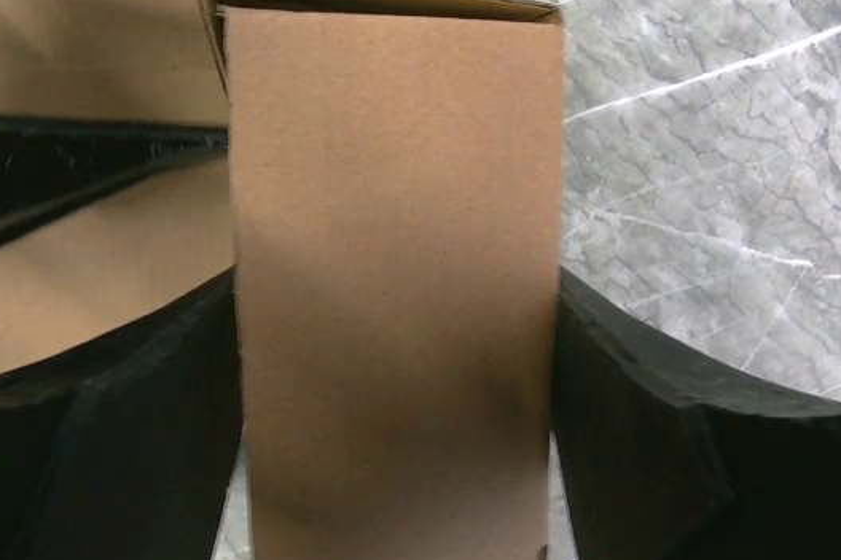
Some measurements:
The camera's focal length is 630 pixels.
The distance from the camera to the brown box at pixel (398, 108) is 103 mm.
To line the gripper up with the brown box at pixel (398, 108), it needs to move 2 mm to the right.
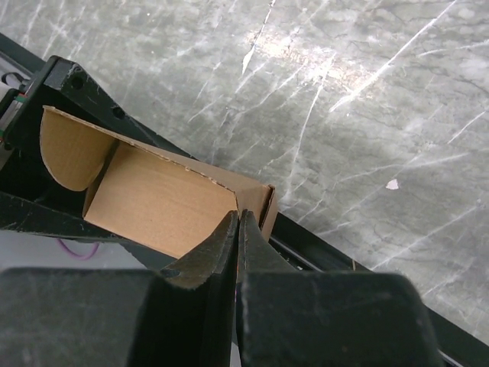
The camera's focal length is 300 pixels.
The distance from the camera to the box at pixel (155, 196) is 188 mm.
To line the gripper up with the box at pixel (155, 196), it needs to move 54 mm to the left.
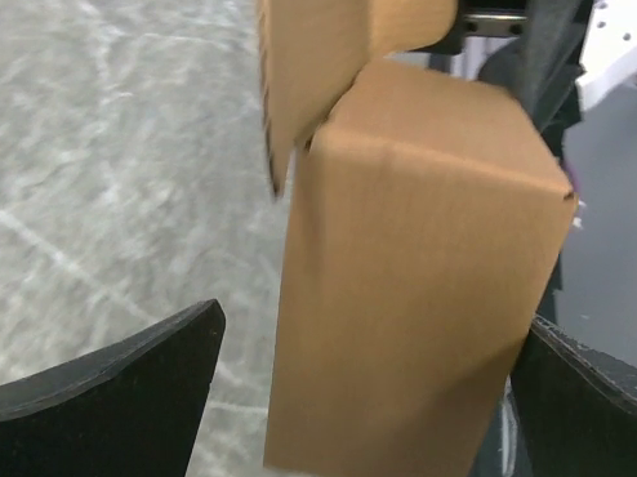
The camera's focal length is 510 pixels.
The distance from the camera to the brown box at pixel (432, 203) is 106 mm.
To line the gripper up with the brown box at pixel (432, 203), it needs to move 17 mm to the right.
